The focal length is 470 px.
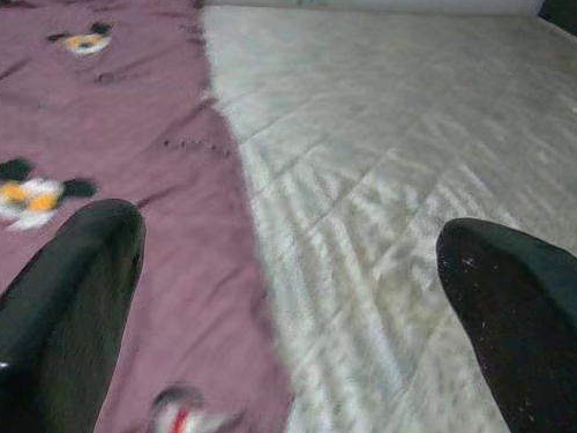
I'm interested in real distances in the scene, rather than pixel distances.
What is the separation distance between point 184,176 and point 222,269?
0.182 meters

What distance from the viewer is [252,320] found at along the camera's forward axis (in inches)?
17.84

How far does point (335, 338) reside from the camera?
1.625 feet

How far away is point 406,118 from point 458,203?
0.821 ft

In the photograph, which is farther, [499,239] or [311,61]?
[311,61]

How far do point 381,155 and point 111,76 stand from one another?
487 millimetres

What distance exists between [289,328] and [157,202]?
22.7 centimetres

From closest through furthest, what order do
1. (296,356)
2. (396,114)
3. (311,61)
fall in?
(296,356), (396,114), (311,61)

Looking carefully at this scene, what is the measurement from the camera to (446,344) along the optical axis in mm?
510

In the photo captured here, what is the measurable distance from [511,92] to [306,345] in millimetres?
832

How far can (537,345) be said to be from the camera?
0.073 meters

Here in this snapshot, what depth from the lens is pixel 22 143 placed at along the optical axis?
2.094 feet

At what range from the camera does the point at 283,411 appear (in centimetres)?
40.4

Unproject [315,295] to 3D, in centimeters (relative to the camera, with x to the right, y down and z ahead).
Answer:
(3.0, 8.8, 53.5)

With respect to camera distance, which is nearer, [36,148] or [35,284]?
[35,284]

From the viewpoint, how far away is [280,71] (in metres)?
0.971

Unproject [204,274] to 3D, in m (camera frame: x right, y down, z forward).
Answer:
(-0.089, 0.060, 0.493)

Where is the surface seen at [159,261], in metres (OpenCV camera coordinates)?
(-0.140, 0.049, 0.504)

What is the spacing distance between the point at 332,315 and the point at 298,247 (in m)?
0.106

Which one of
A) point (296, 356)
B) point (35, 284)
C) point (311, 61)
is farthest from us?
point (311, 61)

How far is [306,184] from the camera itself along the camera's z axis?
68.8 centimetres

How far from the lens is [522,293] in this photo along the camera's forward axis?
0.246 ft

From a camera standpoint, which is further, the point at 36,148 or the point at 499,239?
the point at 36,148
